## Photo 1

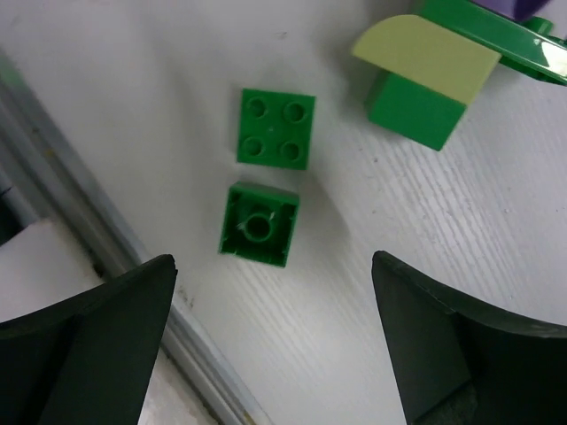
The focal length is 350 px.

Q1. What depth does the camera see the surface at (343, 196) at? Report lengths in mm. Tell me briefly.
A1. Somewhere near 173 mm.

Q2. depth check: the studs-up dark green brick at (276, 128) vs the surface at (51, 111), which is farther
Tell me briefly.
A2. The surface at (51, 111), by depth.

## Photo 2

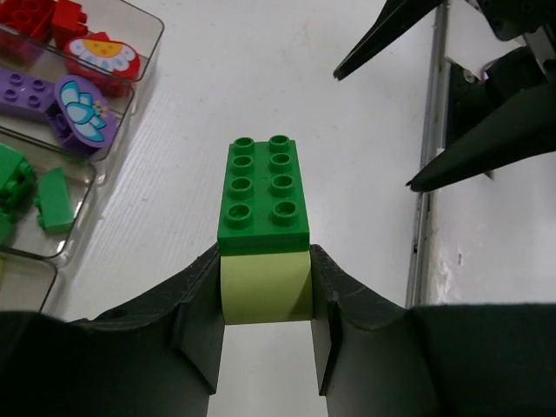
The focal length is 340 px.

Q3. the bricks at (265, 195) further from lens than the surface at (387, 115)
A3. No

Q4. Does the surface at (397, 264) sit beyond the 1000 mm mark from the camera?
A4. No

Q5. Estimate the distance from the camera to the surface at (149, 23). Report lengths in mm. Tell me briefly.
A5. Roughly 322 mm.

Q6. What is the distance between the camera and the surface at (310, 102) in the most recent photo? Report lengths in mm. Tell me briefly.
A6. Depth: 455 mm.

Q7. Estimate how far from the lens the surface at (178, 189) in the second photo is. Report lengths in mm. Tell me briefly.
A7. Estimated at 346 mm.

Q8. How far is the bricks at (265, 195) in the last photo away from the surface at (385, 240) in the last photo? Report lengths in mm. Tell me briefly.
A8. Close to 353 mm.

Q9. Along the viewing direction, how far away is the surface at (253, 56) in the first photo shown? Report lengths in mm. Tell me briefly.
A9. About 158 mm from the camera.

